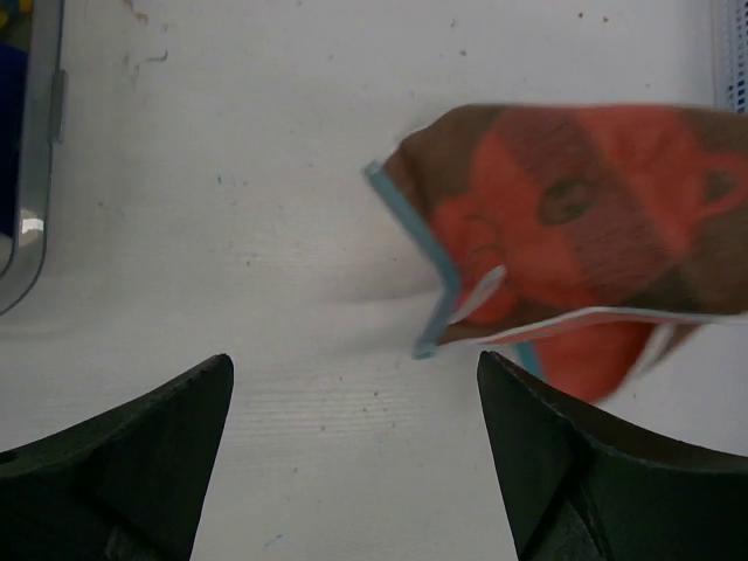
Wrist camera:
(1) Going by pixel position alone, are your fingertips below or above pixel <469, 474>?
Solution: The fingertips appear above pixel <469, 474> in the picture.
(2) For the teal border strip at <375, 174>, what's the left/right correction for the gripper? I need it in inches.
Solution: Roughly 0.2 in right.
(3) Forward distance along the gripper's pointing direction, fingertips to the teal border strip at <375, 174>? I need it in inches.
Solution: 9.3 in along the approach axis.
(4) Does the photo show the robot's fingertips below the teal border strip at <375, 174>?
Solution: Yes.
